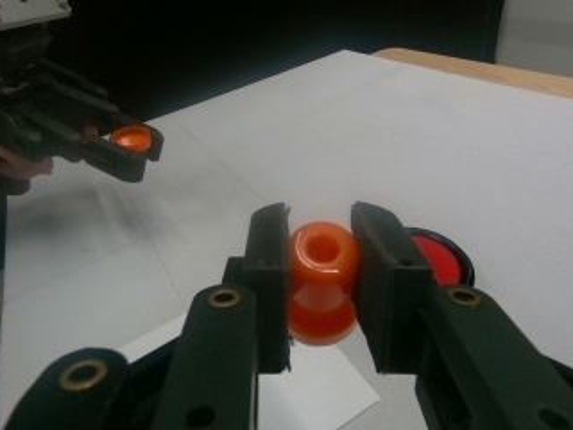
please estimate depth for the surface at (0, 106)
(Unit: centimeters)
Around 24.5 cm
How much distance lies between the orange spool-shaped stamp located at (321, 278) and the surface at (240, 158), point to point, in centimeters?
Around 30.5 cm
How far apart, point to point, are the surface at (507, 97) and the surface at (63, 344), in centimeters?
Around 43.8 cm
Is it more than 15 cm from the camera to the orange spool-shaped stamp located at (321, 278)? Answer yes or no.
No
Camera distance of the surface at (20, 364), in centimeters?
Around 22.7 cm
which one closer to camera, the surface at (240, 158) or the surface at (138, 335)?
The surface at (138, 335)
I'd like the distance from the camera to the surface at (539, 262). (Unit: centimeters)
Around 22.1 cm
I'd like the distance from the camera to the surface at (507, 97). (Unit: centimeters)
Around 39.1 cm
